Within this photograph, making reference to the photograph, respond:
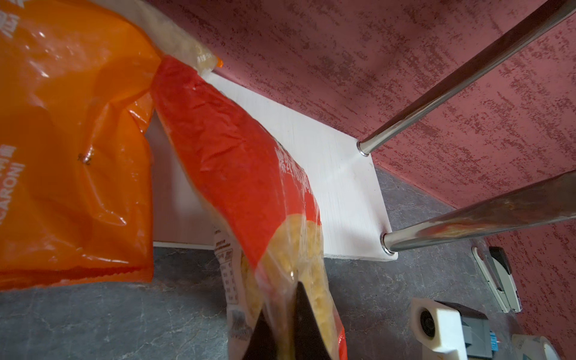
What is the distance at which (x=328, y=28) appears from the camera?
0.992 feet

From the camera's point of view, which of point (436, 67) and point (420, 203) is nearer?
point (436, 67)

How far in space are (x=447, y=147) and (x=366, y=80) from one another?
10.70 inches

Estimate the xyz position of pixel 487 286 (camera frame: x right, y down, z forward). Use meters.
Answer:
(0.541, 0.270, 0.542)

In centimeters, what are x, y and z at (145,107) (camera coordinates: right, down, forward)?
(-8.7, -4.1, 12.6)

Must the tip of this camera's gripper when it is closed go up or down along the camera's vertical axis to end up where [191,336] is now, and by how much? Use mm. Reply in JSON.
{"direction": "down", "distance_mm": 89}

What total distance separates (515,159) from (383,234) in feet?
1.517

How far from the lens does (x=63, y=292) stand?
0.162 metres

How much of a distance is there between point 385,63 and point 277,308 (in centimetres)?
38.0

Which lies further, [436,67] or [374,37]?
[436,67]

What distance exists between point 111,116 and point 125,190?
0.137 feet

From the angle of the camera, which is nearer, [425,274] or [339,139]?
[339,139]

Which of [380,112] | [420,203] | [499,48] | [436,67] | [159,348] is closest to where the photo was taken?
[159,348]

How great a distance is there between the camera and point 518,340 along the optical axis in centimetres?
48.3

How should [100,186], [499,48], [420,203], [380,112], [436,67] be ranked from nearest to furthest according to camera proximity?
[100,186], [499,48], [436,67], [380,112], [420,203]

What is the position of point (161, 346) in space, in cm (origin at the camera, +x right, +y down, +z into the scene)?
(-11.0, 13.8, 17.8)

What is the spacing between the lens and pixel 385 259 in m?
0.279

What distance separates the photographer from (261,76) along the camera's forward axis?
14.78 inches

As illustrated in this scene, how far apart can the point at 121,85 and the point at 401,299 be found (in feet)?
1.499

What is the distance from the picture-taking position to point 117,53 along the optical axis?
125mm

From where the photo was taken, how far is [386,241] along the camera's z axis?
28.6 cm

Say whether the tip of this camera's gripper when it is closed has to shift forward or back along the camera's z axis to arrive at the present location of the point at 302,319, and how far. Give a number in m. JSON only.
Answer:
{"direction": "back", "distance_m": 0.023}

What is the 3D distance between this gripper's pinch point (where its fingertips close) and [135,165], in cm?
10.6

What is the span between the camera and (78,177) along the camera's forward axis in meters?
0.107

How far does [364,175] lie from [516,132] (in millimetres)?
365

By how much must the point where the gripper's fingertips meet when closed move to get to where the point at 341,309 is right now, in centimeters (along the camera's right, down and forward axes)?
(7.9, 12.1, 19.0)

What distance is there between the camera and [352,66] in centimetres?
34.3
